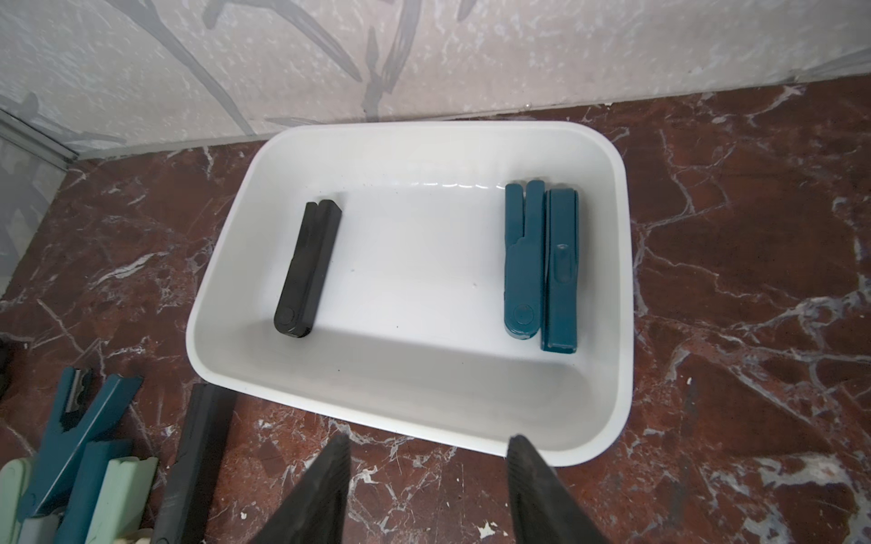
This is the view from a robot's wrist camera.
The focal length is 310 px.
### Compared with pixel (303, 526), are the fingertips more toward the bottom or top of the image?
top

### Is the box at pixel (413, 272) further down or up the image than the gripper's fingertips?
up

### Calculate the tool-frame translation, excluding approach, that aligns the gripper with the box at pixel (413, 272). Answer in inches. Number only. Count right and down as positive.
-0.6, 2.1

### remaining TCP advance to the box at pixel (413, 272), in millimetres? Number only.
225

